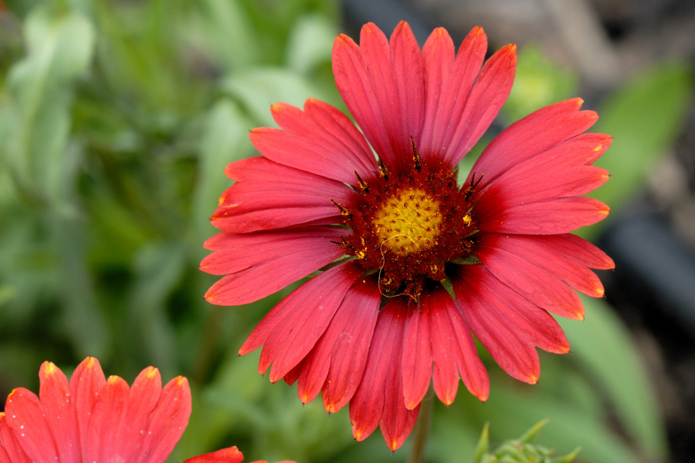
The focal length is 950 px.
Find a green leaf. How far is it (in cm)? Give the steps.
Location: (617, 374)
Opposite edges: (582, 296), (662, 459)
Span in the image = sqrt((662 - 582)^2 + (459 - 296)^2) = 182 px
True span ≈ 4.5 cm
Distance from the camera = focal length * true span / span in the image = 950 * 4.5 / 182 = 23.5 cm
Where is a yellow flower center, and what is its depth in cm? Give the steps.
Location: (408, 222)
Opposite edges: (379, 241), (438, 202)
Span in the image = sqrt((438 - 379)^2 + (241 - 202)^2) = 71 px
True span ≈ 1.2 cm
Distance from the camera = focal length * true span / span in the image = 950 * 1.2 / 71 = 16.1 cm
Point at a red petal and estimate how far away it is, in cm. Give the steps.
Location: (384, 381)
Opposite edges: (388, 446), (391, 299)
Span in the image = sqrt((391 - 388)^2 + (446 - 299)^2) = 147 px
True span ≈ 2.2 cm
Distance from the camera = focal length * true span / span in the image = 950 * 2.2 / 147 = 14.2 cm
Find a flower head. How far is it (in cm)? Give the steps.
Location: (409, 231)
Opposite edges: (260, 369), (576, 99)
Span in the image = sqrt((576 - 260)^2 + (369 - 99)^2) = 416 px
True span ≈ 6.7 cm
Distance from the camera = focal length * true span / span in the image = 950 * 6.7 / 416 = 15.3 cm
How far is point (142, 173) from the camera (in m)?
0.246
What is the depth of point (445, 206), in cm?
16.4
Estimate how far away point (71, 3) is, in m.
0.212
